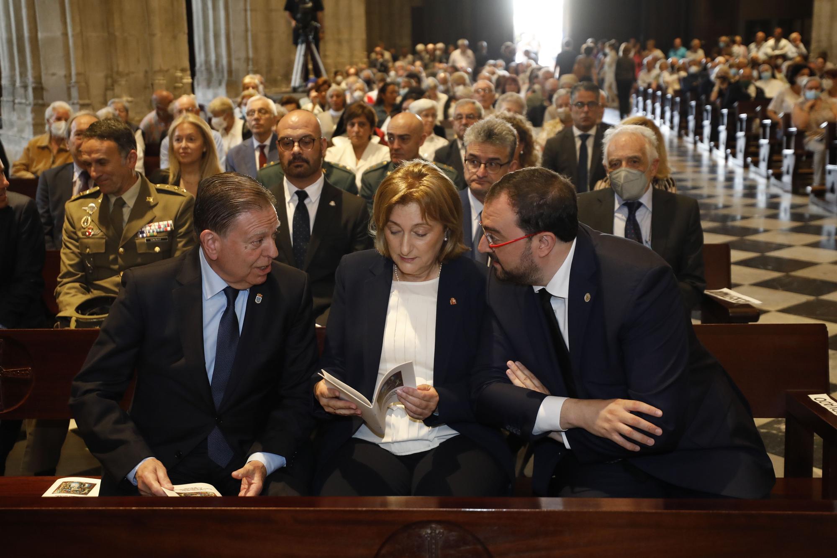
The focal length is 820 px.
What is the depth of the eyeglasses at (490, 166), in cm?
438.7
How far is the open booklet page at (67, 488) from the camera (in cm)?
252.0
